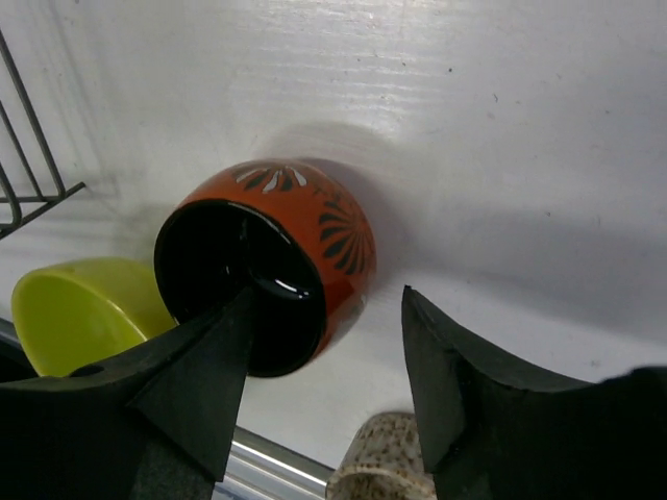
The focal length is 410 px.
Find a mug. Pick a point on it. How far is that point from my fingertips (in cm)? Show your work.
Where the fingertips would meet: at (327, 298), depth ~ 14.9 cm
Mug: at (267, 208), depth ~ 12.8 cm
Forward = object depth - fingertip depth = 12.8 - 14.9 = -2.1 cm
Right of the fingertips ~ -1.8 cm
Down from the fingertips ~ -3.1 cm
Straight-line distance = sqrt(forward**2 + right**2 + down**2) = sqrt((-2.1)**2 + (-1.8)**2 + (-3.1)**2) = 4.2 cm
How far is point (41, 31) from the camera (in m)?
0.20
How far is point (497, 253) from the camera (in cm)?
16.2
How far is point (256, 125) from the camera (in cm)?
17.9
